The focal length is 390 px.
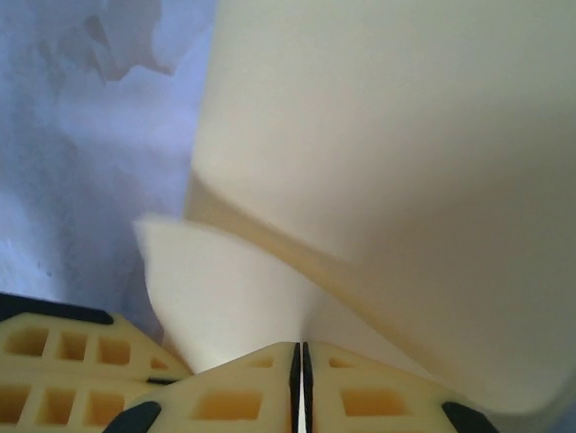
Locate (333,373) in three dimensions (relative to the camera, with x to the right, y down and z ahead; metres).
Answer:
(0.009, 0.029, 0.073)

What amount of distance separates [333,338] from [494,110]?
57 mm

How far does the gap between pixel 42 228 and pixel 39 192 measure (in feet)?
0.06

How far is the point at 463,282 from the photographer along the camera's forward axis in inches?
2.80

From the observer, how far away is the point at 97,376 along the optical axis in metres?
0.12

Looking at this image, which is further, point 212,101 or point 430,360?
point 212,101

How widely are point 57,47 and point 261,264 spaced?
0.376 feet

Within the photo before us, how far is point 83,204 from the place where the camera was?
155mm

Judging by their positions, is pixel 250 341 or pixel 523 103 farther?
pixel 250 341

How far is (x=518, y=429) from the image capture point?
0.07 meters

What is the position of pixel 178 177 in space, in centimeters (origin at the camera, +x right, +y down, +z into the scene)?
(-3.2, -1.2, 11.6)

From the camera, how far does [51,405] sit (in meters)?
0.11

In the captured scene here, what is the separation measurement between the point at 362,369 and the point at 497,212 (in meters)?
0.04

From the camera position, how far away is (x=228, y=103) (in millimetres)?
98

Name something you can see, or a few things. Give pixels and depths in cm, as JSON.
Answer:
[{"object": "sheet", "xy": [410, 139], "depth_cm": 7.2}]

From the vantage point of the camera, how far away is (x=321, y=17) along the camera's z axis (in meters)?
0.08

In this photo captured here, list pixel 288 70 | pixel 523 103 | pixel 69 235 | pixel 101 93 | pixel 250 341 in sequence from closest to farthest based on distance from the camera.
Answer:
pixel 523 103, pixel 288 70, pixel 250 341, pixel 101 93, pixel 69 235

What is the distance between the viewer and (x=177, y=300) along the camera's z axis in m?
0.12
